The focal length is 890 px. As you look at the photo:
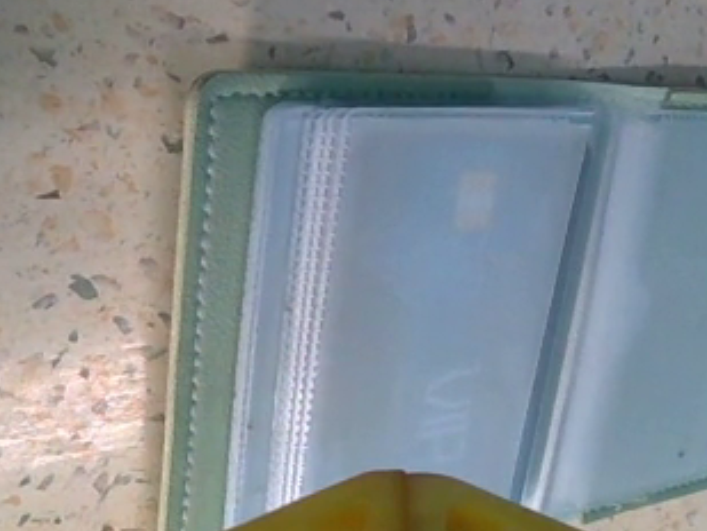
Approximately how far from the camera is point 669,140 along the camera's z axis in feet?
0.597

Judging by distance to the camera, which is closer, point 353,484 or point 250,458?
point 353,484

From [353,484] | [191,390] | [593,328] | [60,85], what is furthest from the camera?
[593,328]

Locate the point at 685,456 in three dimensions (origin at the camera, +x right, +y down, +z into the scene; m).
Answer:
(0.083, 0.048, 0.223)

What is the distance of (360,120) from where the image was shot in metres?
0.138

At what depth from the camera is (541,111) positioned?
0.156 meters

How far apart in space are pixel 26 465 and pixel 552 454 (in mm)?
109

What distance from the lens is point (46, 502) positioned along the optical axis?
15.3 cm

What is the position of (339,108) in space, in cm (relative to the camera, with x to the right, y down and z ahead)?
(-0.2, -2.4, 13.7)

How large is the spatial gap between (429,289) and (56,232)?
0.206 feet

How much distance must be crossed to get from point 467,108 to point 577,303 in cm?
5.6

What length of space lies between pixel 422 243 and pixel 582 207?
3.9 centimetres

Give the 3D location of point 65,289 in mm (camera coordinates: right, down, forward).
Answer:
(-44, 3, 140)

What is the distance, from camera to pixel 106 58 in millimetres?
130

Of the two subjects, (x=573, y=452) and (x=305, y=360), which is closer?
(x=305, y=360)

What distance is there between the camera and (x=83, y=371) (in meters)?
0.147

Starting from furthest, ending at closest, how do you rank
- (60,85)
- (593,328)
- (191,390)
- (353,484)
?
(593,328) → (191,390) → (60,85) → (353,484)

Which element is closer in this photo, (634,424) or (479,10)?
(479,10)

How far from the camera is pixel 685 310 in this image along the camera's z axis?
20.3 centimetres

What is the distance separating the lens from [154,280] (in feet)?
0.483

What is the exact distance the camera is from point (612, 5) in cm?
17.0

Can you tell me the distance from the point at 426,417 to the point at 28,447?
0.069 metres

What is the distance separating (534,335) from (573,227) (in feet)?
0.074
